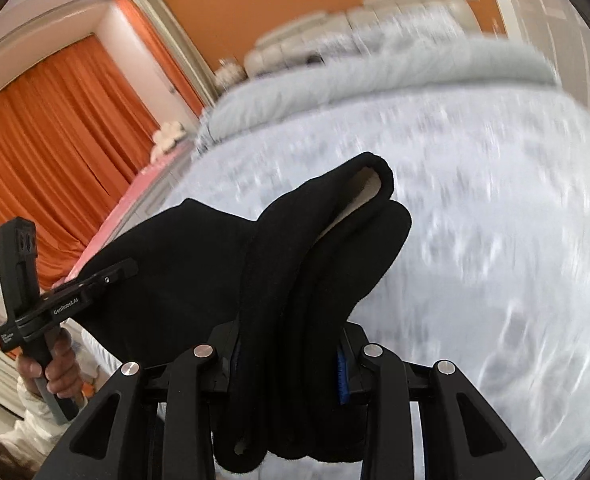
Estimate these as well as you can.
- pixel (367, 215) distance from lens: 10.3 cm
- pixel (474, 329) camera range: 20.5 cm
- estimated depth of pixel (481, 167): 34.1 cm
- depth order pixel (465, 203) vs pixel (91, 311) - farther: pixel (465, 203)
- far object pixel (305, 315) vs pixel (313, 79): pixel (313, 79)
